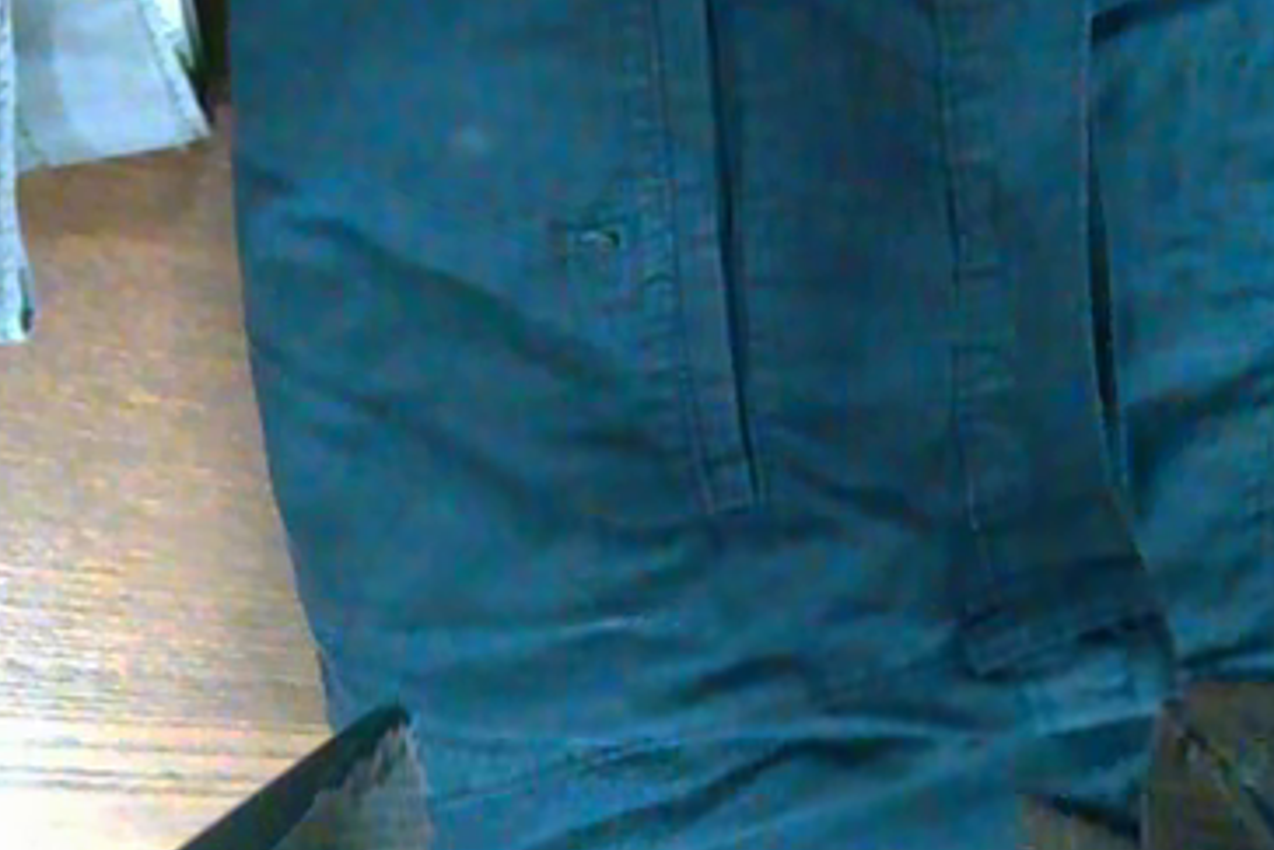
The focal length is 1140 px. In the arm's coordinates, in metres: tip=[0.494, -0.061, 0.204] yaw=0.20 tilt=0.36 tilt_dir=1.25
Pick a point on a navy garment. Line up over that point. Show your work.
Navy garment: at (726, 257)
Where the gripper would land: (653, 398)
Offset right in the image ≈ 0.018 m
Offset up in the image ≈ 0.032 m
Image right, in the arm's axes = (cos(yaw), sin(yaw)) = (cos(0.20), sin(0.20)) = (0.980, 0.199)
Image up, in the arm's axes = (-sin(yaw), cos(yaw)) = (-0.199, 0.980)
Move = offset right · image right + offset up · image up = 0.018 · (0.980, 0.199) + 0.032 · (-0.199, 0.980) = (0.011, 0.035) m
Target = tip + move = (0.494, -0.061) + (0.011, 0.035) = (0.505, -0.026) m
Distance to move = √(0.011² + 0.035²) = 0.037 m
Already lined up (within 0.02 m)? 0.037 ≥ 0.02, so no
